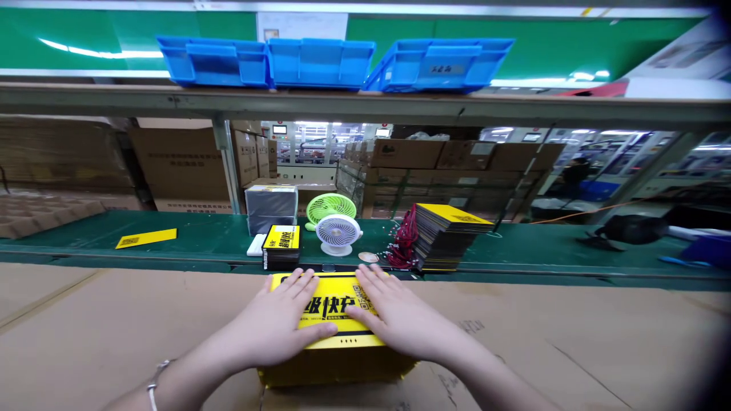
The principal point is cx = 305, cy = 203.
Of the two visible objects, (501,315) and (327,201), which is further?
(327,201)

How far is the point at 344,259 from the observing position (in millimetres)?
639

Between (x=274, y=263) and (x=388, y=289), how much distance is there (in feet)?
1.218

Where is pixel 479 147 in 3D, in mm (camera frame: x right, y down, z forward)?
(884, -380, 917)

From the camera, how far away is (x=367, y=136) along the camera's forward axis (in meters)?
3.493

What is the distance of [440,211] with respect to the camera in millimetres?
546

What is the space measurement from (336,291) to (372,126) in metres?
4.066

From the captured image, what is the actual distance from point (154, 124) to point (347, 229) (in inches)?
47.87

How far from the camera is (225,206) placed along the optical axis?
1.123 m

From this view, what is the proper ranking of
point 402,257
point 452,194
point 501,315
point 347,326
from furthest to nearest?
1. point 452,194
2. point 402,257
3. point 501,315
4. point 347,326

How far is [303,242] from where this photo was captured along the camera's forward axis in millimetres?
760

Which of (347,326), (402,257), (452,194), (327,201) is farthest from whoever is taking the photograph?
(452,194)

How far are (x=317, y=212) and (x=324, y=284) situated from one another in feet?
1.677

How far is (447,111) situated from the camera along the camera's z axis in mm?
506

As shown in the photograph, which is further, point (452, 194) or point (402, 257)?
point (452, 194)

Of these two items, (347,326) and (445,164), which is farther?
(445,164)

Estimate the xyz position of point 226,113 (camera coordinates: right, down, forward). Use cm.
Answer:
(-33.3, -50.1, 74.8)

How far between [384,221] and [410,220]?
401 mm

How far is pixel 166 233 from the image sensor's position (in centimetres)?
80.7

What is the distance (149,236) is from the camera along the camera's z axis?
2.566 ft

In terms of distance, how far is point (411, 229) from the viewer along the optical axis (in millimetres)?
605

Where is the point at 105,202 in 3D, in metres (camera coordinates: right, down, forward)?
(-1.224, -0.013, 1.093)

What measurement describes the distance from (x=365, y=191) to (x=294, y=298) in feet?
2.993
